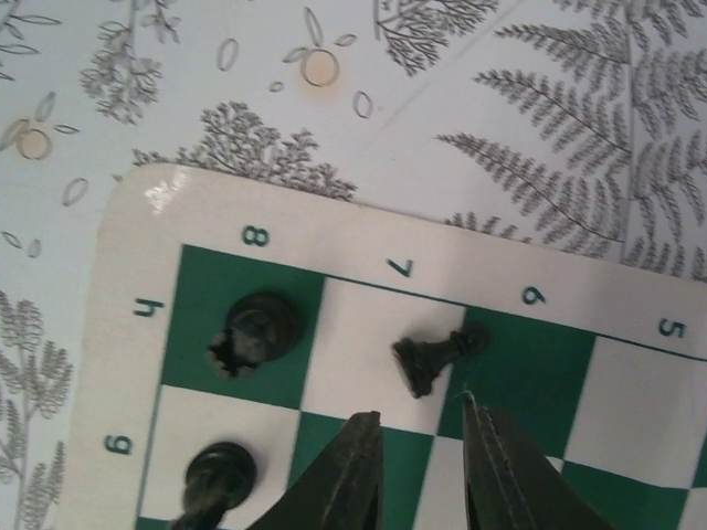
(1) Sideways distance, fingertips to the green-and-white checkered board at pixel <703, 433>? Measure in cm.
Solution: 7.6 centimetres right
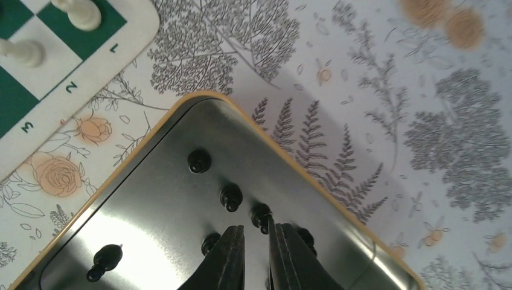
(2) Sideways distance, fingertips to the pawn at pixel <23, 51>? Measure in cm.
Solution: 14.4 centimetres left
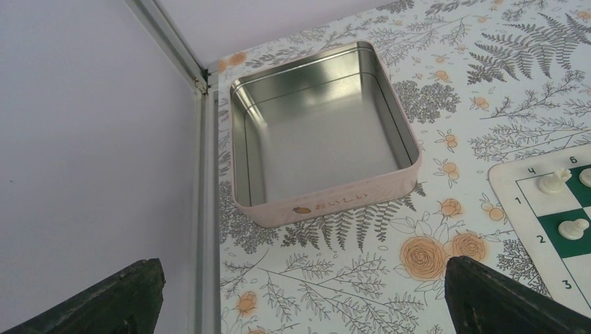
(3) Sideways distance, fingertips to the board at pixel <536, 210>? Measure in cm.
Solution: 21.2 centimetres right
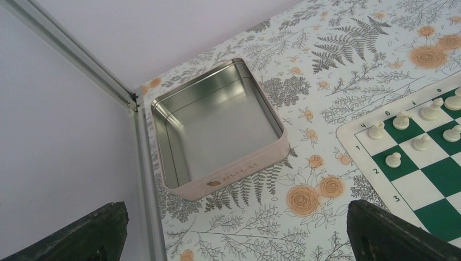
(4) Sideways distance, fingertips to the board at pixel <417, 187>? Measure in cm.
Solution: 21.3 centimetres right
